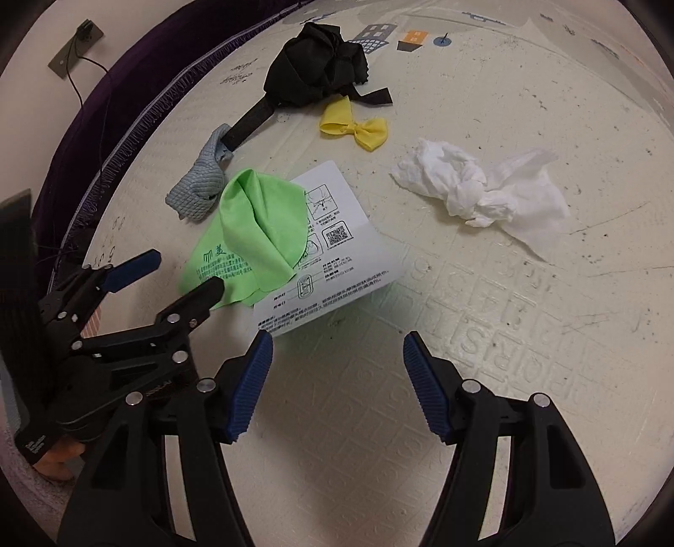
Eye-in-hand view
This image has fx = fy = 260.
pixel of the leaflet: <329, 248>
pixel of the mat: <506, 337>
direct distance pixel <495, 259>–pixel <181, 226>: 10.6 in.
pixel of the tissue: <476, 189>
